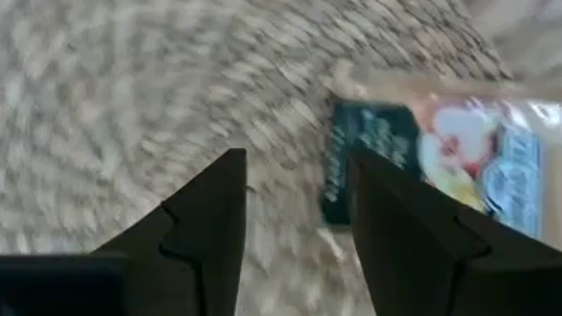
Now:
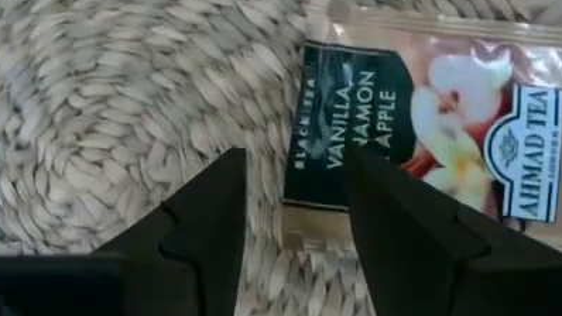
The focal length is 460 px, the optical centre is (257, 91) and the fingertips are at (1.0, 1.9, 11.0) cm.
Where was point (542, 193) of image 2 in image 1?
[528, 219]
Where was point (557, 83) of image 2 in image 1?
[536, 130]
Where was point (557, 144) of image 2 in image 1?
[538, 179]
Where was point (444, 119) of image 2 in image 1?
[445, 159]
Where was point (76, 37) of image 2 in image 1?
[147, 93]
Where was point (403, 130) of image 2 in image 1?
[412, 167]
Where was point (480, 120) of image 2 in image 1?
[475, 160]
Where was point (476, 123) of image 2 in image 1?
[472, 162]
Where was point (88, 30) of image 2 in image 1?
[157, 88]
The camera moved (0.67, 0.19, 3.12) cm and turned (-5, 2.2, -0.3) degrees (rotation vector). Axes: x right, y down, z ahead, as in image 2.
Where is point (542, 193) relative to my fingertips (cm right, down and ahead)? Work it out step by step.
In image 1: (528, 219)
Lens distortion: small
Corrected for the turn = (528, 219) rotated by (5, -2.2, 0.3) degrees = (499, 176)
Parallax in x = 499 - 542 = -43 px
Pixels from centre = 499 - 257 = 242 px
Depth = (focal length * move right - pixels from centre * move ahead) / parallax = (460 * 0.67 - 242 * 3.12) / (-43) = (308.2 - 755.04) / (-43) = -446.84 / (-43) = 10.4 cm
Right of the camera = (x - centre x) * depth / focal length = (542 - 257) * 10.4 / 460 = 6.4 cm
Down from the camera = (y - centre y) * depth / focal length = (193 - 91) * 10.4 / 460 = 2.3 cm
Offset = (right, down, depth) - fingertips = (6.4, 2.3, 10.4) - (1.0, 1.9, 11.0) = (5.4, 0.4, -0.6) cm
Between the fingers? no
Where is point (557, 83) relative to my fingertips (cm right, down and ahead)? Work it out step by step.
In image 1: (536, 130)
Lens distortion: small
Corrected for the turn = (536, 130) rotated by (5, -2.2, 0.3) degrees = (511, 91)
Parallax in x = 511 - 557 = -46 px
Pixels from centre = 511 - 257 = 254 px
Depth = (focal length * move right - pixels from centre * move ahead) / parallax = (460 * 0.67 - 254 * 3.12) / (-46) = (308.2 - 792.48) / (-46) = -484.28 / (-46) = 10.5 cm
Right of the camera = (x - centre x) * depth / focal length = (557 - 257) * 10.5 / 460 = 6.8 cm
Down from the camera = (y - centre y) * depth / focal length = (83 - 91) * 10.5 / 460 = -0.2 cm
Offset = (right, down, depth) - fingertips = (6.8, -0.2, 10.5) - (1.0, 1.9, 11.0) = (5.8, -2.1, -0.5) cm
Between the fingers? no
